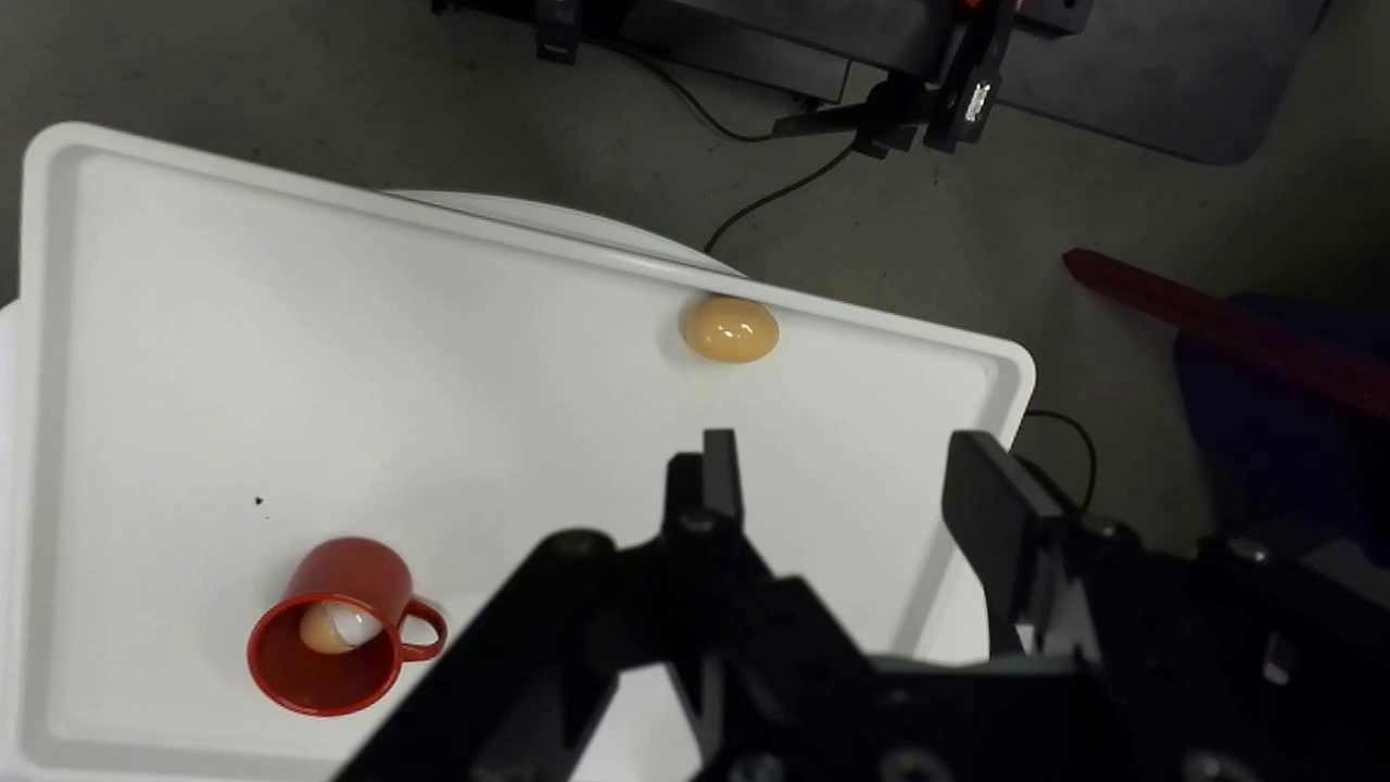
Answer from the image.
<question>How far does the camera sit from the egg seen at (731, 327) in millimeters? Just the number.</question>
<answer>535</answer>
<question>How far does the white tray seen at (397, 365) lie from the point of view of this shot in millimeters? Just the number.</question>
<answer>548</answer>
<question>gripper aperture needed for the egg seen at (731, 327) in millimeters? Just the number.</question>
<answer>44</answer>
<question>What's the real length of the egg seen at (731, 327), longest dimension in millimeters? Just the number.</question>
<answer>65</answer>
